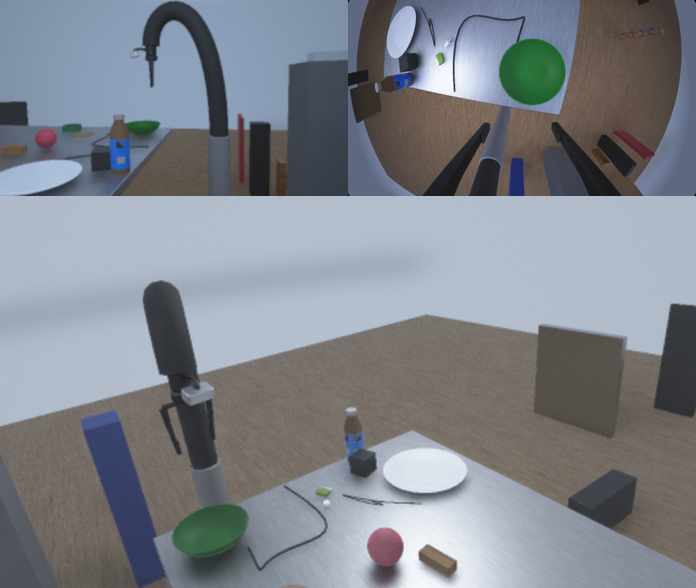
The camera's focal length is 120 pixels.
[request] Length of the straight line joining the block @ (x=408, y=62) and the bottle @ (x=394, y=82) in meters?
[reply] about 0.082 m
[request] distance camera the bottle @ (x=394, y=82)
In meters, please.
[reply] about 0.240 m
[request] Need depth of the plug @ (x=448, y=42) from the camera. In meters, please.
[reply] about 0.302 m
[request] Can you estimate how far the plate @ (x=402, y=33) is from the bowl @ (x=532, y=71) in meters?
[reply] about 0.541 m
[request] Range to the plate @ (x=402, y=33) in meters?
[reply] about 0.276 m
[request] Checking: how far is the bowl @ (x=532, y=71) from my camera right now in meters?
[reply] about 0.339 m
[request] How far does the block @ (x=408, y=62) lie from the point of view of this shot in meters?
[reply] about 0.271 m
